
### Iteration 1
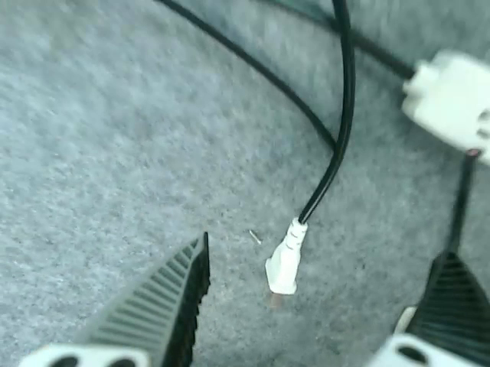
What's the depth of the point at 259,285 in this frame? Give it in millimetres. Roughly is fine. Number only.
208
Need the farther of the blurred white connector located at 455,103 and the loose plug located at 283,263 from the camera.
loose plug
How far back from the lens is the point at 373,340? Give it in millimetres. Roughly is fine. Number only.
235

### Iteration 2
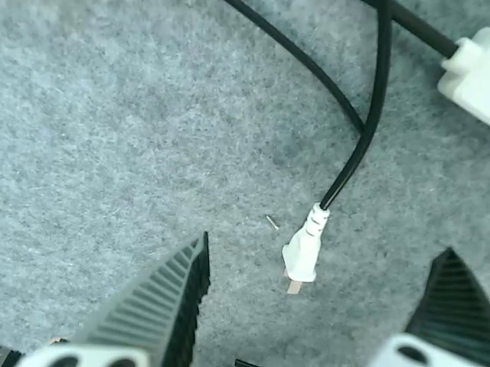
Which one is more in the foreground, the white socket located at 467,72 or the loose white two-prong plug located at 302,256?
white socket
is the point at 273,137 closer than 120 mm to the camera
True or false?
false
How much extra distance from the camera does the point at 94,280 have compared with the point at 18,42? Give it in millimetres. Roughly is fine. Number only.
69
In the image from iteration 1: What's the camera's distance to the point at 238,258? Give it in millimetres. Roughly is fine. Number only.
197
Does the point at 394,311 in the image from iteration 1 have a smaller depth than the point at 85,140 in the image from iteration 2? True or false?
false
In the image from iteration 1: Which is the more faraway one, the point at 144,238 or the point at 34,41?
point at 144,238
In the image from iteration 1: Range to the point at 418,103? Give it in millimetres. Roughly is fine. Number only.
141
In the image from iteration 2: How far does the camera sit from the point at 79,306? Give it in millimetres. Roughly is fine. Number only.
216
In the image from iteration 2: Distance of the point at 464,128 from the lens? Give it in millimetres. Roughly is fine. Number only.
155
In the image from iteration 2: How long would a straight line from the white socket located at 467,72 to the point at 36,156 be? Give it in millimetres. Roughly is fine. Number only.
183
